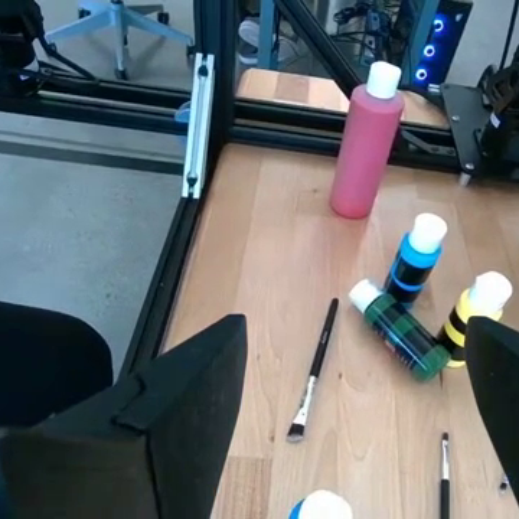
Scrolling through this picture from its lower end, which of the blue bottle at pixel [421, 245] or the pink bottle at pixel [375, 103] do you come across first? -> The blue bottle.
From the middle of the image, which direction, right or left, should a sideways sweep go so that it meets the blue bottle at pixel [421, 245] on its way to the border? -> Right.
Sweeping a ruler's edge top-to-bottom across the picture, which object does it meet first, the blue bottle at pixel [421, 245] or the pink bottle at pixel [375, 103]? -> The pink bottle.
